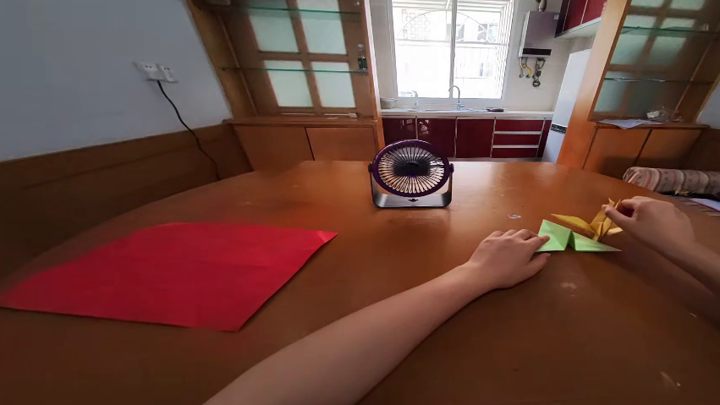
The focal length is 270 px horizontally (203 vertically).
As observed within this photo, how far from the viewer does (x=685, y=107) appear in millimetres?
1367

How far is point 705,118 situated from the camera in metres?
1.271

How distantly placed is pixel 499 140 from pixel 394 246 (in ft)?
10.890

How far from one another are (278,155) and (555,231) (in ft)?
5.988

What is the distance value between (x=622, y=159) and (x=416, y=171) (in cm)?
194.6

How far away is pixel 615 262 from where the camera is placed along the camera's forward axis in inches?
11.35

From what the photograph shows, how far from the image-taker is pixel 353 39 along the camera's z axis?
1.702 meters

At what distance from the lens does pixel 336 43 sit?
69.28 inches

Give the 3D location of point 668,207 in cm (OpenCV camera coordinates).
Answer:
(37.7, 1.0, 23.8)

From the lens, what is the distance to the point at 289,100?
211.9 cm

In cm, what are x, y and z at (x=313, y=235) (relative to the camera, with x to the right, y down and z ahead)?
(-6.7, 6.9, 47.7)

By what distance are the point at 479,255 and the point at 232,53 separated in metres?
2.210

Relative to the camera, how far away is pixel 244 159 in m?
2.127

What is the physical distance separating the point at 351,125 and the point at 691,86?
8.101 ft

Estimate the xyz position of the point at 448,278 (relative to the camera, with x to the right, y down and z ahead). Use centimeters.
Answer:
(9.3, 11.0, 27.7)

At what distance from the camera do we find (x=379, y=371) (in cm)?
21.9

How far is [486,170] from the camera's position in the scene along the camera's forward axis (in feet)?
11.610
